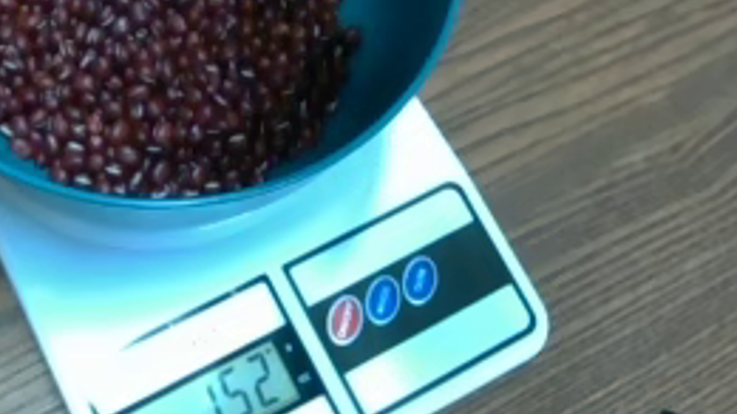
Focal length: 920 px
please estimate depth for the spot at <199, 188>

Approximately 27.2 cm

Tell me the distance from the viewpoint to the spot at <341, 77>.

Approximately 29.6 cm

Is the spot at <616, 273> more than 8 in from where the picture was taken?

Yes

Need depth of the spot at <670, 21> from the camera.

Approximately 38.8 cm

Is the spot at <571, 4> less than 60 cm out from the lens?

Yes

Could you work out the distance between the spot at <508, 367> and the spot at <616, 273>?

Approximately 6.0 cm

